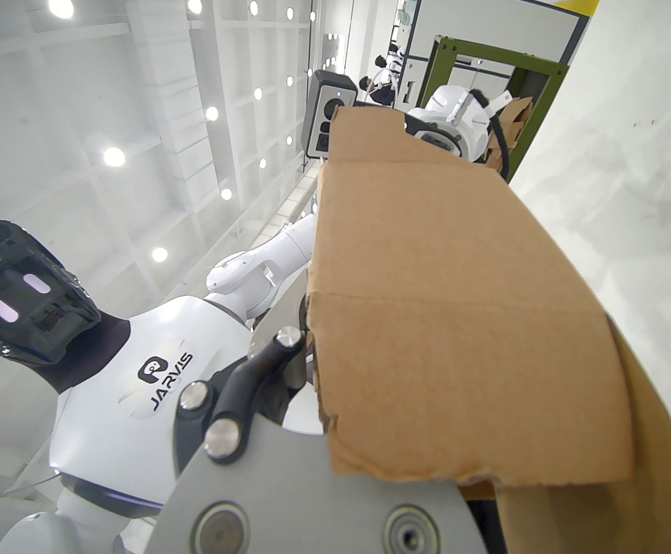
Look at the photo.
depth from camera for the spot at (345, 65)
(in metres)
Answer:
about 6.082 m
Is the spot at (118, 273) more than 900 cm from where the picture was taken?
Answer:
nope
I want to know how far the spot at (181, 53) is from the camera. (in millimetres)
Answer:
about 3859 mm
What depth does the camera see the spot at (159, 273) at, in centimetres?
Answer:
about 454.7 cm
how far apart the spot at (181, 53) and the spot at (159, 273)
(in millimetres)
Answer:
about 3716 mm
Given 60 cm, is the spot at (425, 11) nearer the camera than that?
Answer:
nope
